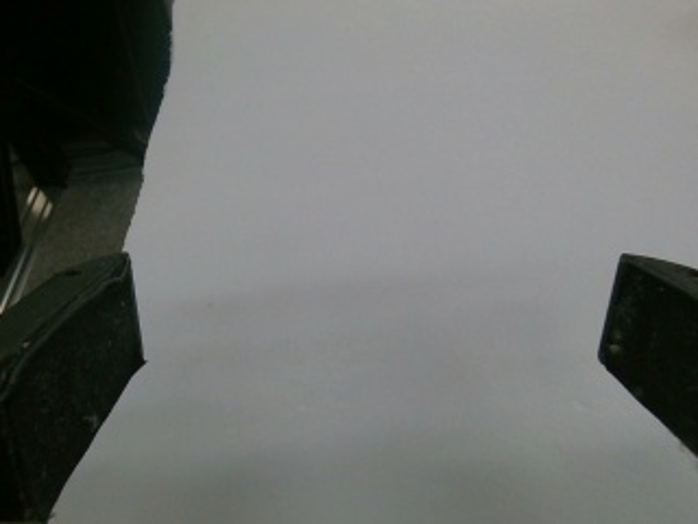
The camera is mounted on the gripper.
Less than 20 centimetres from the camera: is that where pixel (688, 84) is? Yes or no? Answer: no
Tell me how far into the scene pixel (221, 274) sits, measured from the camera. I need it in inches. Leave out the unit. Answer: 7.1
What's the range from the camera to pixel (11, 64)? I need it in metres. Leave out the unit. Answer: 0.744
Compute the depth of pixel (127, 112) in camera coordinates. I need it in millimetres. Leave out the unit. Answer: 872
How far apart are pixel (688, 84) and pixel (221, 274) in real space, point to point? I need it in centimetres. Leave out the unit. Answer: 25.0
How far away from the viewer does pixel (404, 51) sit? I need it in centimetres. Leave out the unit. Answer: 28.9
